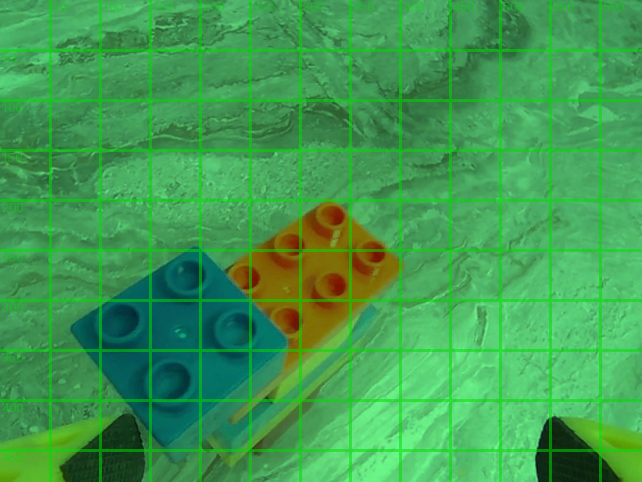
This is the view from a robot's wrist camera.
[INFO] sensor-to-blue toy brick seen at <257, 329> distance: 10.0 cm
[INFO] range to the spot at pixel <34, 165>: 26.9 cm
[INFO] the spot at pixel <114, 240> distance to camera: 25.0 cm
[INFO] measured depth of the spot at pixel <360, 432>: 21.4 cm
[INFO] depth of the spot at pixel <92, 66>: 32.1 cm
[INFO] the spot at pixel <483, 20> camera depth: 43.6 cm
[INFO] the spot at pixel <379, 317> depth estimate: 24.9 cm
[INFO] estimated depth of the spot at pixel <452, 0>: 44.7 cm
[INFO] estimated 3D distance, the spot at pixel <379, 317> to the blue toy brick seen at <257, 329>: 15.7 cm
